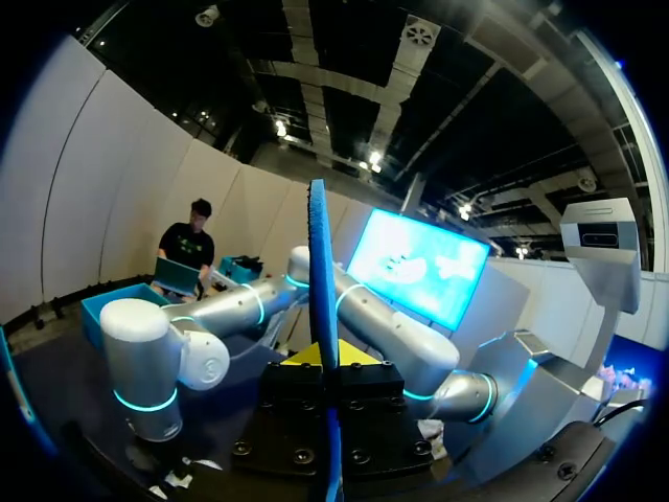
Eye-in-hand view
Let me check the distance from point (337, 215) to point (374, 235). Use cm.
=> My estimate is 61.6 cm.
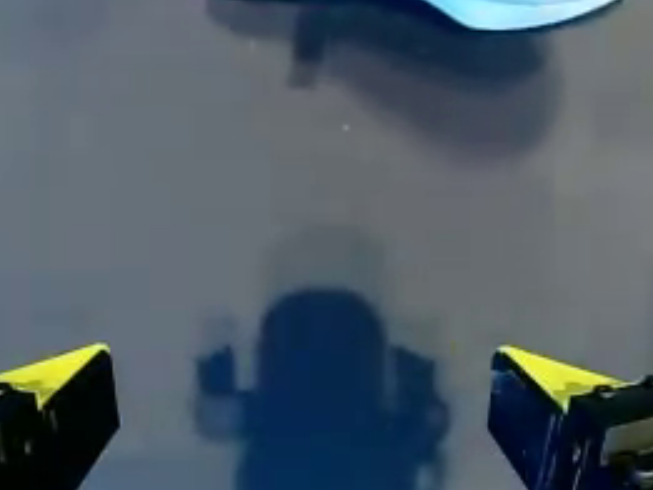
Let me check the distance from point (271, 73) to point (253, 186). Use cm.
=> My estimate is 6.6 cm.
